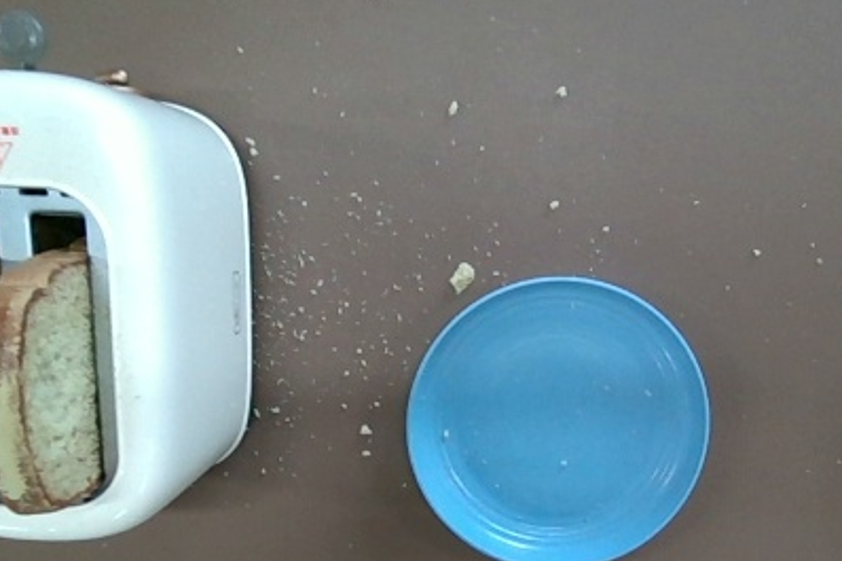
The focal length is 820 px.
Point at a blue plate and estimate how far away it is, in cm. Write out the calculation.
Pixel: (557, 396)
Endpoints: (409, 424), (709, 424)
Size in pixels = 709 − 409 = 300 px
Physical size ≈ 19.7 cm
Depth = focal length × physical size / size in pixels = 820 × 19.7 / 300 = 53.8 cm
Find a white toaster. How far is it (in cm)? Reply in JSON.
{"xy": [15, 161], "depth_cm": 36.1}
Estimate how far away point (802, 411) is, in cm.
56.3
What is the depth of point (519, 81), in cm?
51.1
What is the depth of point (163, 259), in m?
0.387
